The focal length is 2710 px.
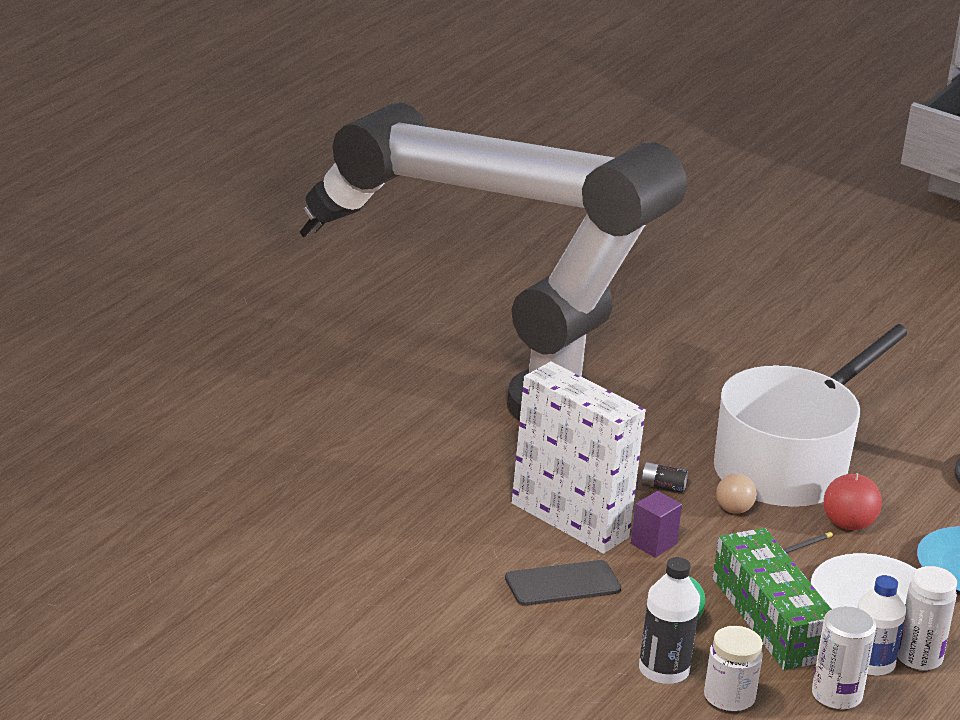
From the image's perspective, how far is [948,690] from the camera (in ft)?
11.581

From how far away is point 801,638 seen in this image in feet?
11.551

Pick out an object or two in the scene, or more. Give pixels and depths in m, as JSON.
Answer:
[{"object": "bottle", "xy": [670, 625], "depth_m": 3.449}, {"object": "battery", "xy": [664, 477], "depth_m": 3.863}]

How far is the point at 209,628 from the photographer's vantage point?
3523 mm

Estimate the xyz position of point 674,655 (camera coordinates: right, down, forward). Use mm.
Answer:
(249, 379, 3474)

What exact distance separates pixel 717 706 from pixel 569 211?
1.337 m

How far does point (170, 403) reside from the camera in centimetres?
397.8

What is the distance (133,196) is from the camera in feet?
14.812

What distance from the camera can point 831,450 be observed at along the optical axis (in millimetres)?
3837

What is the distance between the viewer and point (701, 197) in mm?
4667

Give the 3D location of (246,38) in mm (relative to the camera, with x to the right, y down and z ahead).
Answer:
(-437, -602, 5079)

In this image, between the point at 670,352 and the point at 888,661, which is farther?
the point at 670,352

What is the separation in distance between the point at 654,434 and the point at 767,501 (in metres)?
0.224

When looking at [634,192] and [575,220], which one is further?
[575,220]

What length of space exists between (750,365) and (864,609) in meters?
0.758

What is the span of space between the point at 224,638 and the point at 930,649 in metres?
0.919

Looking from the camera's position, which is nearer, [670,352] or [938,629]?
[938,629]

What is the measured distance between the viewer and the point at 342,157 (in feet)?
13.296
